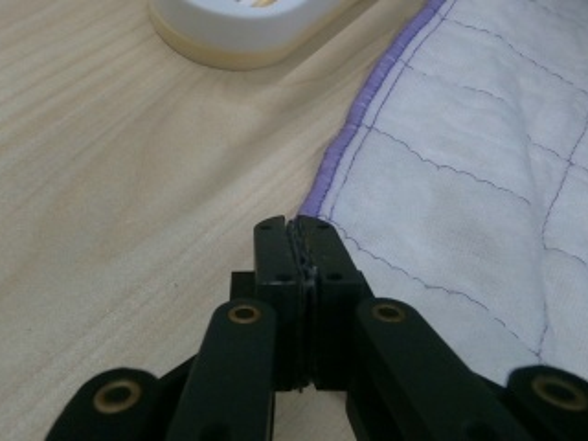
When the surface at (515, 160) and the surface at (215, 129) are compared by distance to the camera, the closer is the surface at (215, 129).
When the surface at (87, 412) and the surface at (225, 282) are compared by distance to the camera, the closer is the surface at (87, 412).
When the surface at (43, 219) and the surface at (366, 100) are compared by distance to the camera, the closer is the surface at (43, 219).
